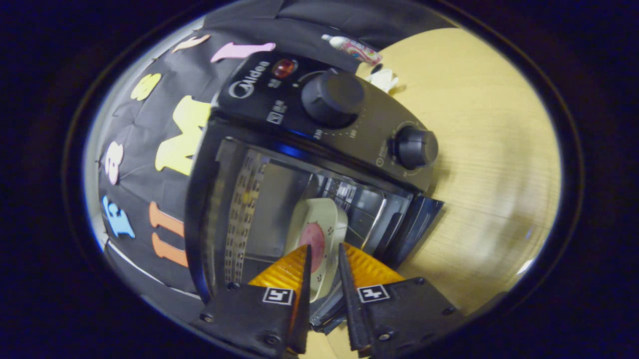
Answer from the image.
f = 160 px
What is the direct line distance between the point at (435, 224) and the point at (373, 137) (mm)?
121 millimetres
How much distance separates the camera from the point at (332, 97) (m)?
0.066 metres
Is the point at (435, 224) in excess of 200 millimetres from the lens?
no
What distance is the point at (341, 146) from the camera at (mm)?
89 millimetres
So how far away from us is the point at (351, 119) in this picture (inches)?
3.4 inches
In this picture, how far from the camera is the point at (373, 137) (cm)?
9.5 centimetres
